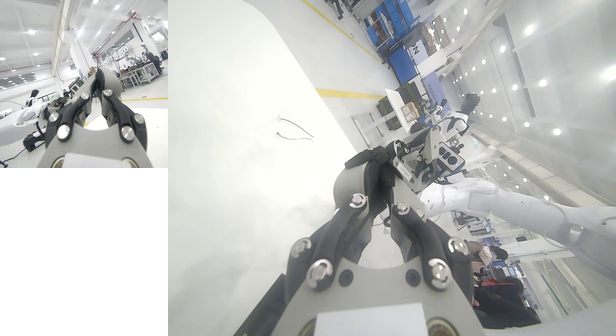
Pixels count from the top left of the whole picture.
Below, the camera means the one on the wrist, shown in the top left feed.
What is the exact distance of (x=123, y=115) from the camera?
0.066 metres

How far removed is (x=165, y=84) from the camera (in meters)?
2.433

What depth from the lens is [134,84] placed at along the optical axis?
3.555 meters

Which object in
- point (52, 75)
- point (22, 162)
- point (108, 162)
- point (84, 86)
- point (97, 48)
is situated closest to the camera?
point (108, 162)

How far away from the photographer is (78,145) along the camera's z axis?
0.060 metres

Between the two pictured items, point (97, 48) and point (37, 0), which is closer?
point (37, 0)

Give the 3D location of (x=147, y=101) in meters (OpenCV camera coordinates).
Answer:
(1.634, 0.457, 2.041)

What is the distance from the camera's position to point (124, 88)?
13.855 feet

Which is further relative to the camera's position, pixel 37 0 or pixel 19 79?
pixel 19 79

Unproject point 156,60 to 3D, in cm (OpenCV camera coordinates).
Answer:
(340.8, -108.6, 338.1)

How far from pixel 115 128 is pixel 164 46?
7044 mm

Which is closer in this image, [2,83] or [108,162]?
[108,162]

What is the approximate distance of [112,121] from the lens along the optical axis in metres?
0.079

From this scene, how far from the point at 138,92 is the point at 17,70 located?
22.568 feet

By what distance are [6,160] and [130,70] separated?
198.98 inches

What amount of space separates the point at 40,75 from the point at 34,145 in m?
4.938

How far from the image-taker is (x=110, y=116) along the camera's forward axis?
0.268ft

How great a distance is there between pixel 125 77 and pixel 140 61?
103.5 centimetres

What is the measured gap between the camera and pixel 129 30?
5139 millimetres

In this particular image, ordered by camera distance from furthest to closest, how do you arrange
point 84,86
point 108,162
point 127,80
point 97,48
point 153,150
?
point 97,48 > point 127,80 > point 153,150 > point 84,86 > point 108,162

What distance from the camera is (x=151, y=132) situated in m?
0.387

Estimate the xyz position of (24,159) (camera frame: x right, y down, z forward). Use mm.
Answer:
(-1301, 1687, 2413)

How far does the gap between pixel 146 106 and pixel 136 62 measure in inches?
96.77
